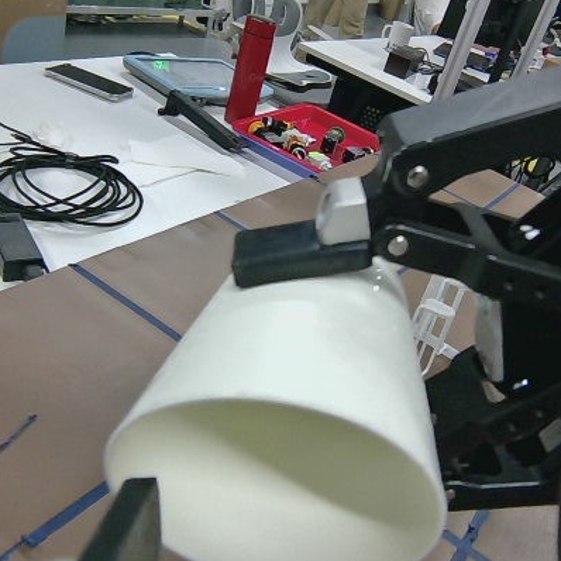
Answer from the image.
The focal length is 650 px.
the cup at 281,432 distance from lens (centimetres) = 22.2
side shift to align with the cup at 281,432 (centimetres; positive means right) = -2.4
